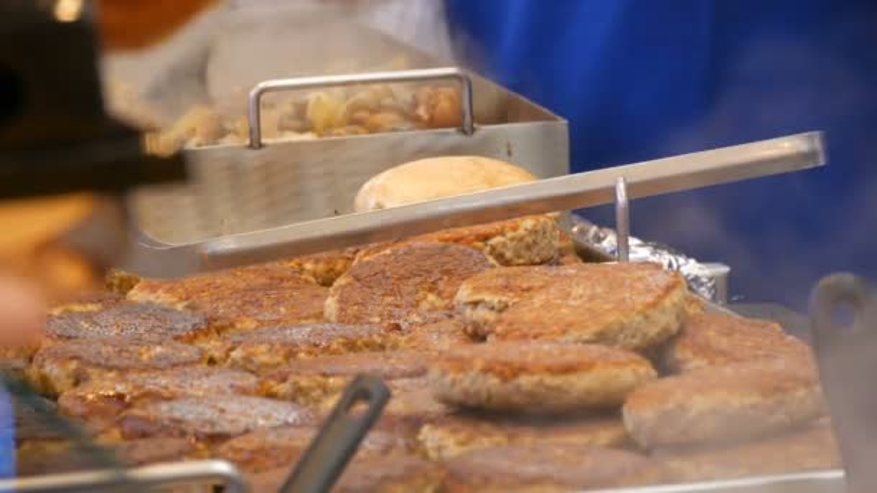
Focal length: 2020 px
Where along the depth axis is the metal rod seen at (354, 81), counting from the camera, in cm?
122.8 centimetres.

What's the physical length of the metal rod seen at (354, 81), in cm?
13.4 centimetres.

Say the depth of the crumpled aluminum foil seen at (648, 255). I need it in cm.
116.8 centimetres.

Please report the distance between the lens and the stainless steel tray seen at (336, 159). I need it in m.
1.222 metres.

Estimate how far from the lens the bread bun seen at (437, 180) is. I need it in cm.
109.7 centimetres.

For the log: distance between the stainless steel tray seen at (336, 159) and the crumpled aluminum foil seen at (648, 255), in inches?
7.9 inches.

